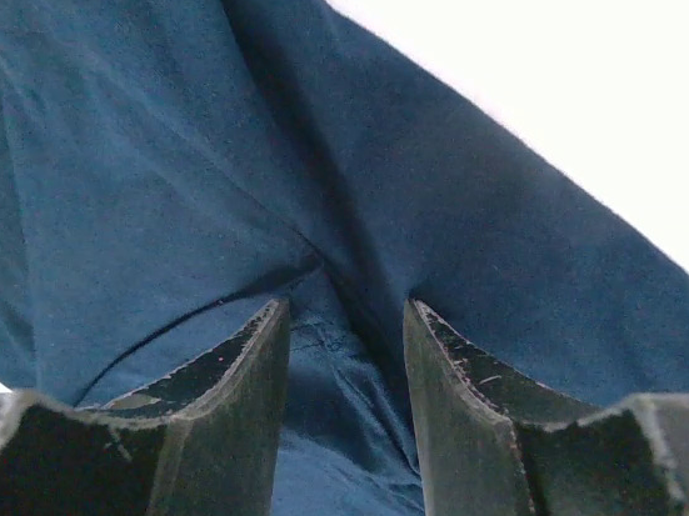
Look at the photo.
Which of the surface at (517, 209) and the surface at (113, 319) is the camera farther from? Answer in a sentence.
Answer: Of the surface at (517, 209) and the surface at (113, 319), the more remote from the camera is the surface at (113, 319).
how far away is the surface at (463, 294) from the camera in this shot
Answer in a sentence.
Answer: Measured from the camera, the surface at (463, 294) is 13.9 cm away.
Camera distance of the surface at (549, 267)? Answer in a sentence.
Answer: In camera coordinates, the surface at (549, 267) has a depth of 13.1 cm.
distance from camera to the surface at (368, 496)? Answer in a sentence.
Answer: The scene depth at the surface at (368, 496) is 19.2 cm.
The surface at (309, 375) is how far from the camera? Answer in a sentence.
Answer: From where the picture was taken, the surface at (309, 375) is about 16.2 cm away.
